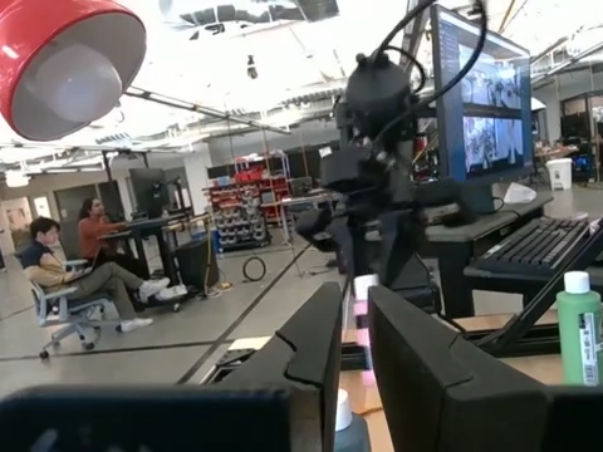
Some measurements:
- depth from camera for the surface at (246, 53)
a) 7.51 meters
b) 17.07 meters
c) 4.98 meters
d) 11.32 meters
- c)
- Determine whether the surface at (172, 260) or the surface at (177, 374) is closer to the camera.
a) the surface at (172, 260)
b) the surface at (177, 374)
- b)
- Which is the more distant of the surface at (138, 357) and the surface at (246, 310)?
a) the surface at (138, 357)
b) the surface at (246, 310)
- b)
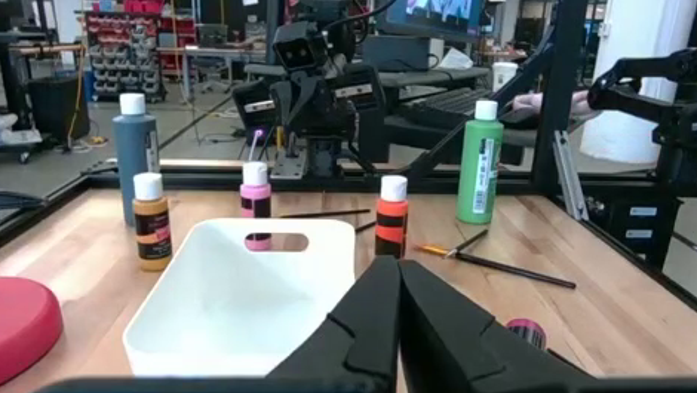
- depth from camera for the surface at (429, 223)
a) 0.63 meters
b) 2.01 meters
c) 1.13 meters
- a)
- Determine whether the surface at (439, 233) or the surface at (153, 362) is closer to the camera.
a) the surface at (439, 233)
b) the surface at (153, 362)
- b)
- Which is the more distant of the surface at (260, 332) and the surface at (519, 98)?
a) the surface at (519, 98)
b) the surface at (260, 332)
- a)
